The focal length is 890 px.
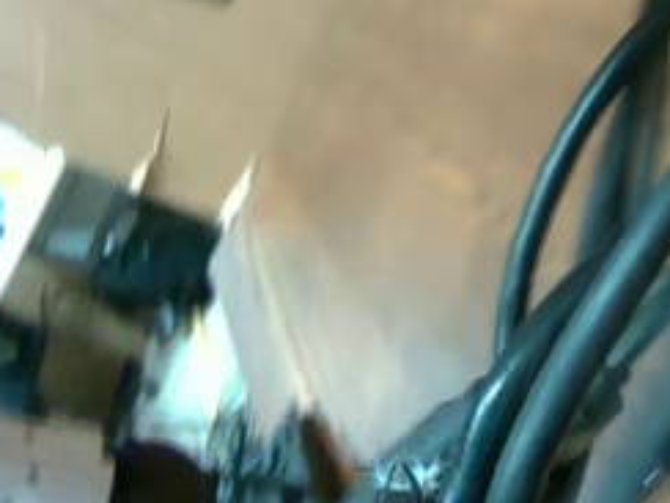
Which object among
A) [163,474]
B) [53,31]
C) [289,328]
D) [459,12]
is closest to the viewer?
[163,474]

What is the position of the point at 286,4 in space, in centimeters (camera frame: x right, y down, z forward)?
(-4.7, -26.0, 94.5)

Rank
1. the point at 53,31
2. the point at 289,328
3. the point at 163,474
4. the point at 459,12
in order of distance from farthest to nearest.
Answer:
the point at 53,31
the point at 289,328
the point at 459,12
the point at 163,474

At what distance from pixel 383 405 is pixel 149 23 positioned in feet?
1.698

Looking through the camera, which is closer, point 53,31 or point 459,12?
point 459,12

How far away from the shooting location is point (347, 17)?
0.934 meters

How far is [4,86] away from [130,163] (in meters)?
0.136

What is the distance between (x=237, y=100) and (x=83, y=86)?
149 millimetres

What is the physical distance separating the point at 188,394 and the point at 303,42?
2574 mm

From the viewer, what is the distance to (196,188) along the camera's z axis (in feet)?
3.254

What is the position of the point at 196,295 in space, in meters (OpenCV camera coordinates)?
(-0.537, 0.171, 3.779)

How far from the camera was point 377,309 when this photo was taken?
626 mm

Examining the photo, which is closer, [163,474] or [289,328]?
[163,474]

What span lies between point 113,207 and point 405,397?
337.8cm

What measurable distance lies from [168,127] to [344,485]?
50.6cm

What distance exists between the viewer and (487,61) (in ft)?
2.029

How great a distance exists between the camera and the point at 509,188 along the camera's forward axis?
533 millimetres

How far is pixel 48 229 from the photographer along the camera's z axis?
3.754 m

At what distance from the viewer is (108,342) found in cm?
381.0

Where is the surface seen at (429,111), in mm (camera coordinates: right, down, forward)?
(73, -107, 672)

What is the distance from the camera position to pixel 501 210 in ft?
1.748

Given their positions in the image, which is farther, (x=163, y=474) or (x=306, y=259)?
(x=306, y=259)

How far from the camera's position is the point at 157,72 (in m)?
0.938
